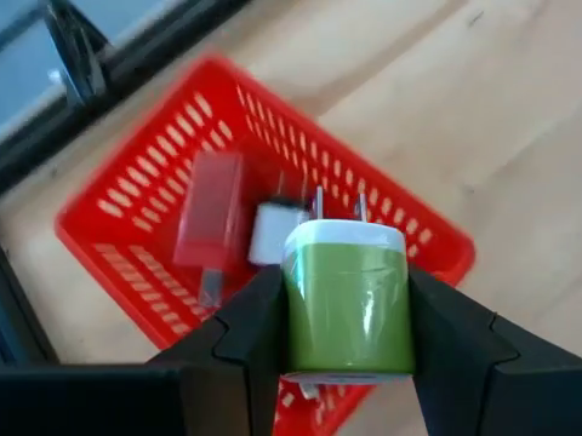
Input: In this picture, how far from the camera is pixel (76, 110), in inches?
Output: 9.7 inches
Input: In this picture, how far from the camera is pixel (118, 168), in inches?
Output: 7.6 inches
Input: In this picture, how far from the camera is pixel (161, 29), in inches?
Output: 9.9 inches
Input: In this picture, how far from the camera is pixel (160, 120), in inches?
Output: 7.6 inches
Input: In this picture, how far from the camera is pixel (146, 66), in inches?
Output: 10.0 inches
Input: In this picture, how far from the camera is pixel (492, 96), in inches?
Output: 8.5 inches
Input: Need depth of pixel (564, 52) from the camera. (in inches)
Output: 8.5 inches
